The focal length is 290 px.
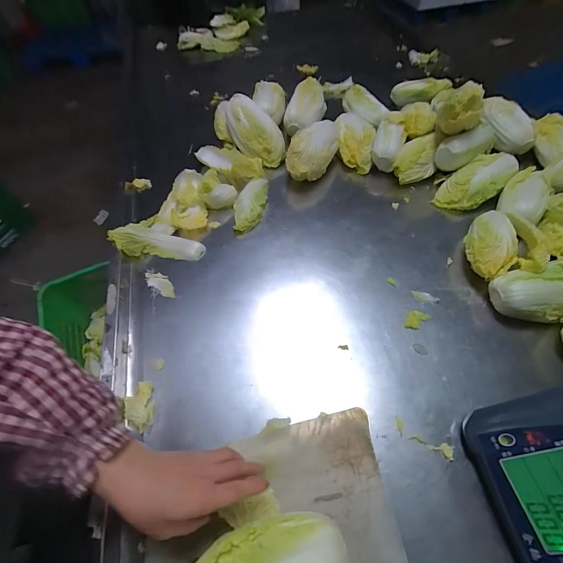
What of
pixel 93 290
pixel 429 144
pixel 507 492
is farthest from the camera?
pixel 93 290

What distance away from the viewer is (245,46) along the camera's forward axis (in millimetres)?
1198

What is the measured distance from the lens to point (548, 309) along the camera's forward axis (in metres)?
0.446

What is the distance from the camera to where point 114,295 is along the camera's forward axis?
0.524 metres

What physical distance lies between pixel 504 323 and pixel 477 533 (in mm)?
318

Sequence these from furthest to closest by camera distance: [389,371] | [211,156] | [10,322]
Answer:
[211,156]
[389,371]
[10,322]

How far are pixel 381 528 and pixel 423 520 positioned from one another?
0.173 feet

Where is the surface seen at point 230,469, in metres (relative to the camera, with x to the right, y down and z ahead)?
(-0.056, 0.208, 0.319)

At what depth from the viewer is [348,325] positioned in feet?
1.616

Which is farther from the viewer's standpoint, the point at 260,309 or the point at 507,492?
the point at 260,309

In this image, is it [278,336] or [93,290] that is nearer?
[278,336]

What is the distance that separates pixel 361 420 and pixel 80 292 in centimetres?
142.6

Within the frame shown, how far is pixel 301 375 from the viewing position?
18.09 inches

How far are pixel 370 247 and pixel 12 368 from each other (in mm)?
549

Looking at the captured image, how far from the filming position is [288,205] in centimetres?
68.5

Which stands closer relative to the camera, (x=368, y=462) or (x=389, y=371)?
(x=368, y=462)

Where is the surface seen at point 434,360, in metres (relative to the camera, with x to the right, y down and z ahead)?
(0.244, 0.127, 0.453)

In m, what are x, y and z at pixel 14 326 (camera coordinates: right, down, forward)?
(-0.257, 0.044, 0.288)

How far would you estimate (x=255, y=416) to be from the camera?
425 millimetres

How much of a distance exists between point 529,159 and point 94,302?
5.531 ft

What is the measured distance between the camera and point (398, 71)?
3.425ft

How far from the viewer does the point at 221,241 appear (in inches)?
24.89

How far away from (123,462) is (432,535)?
359 mm
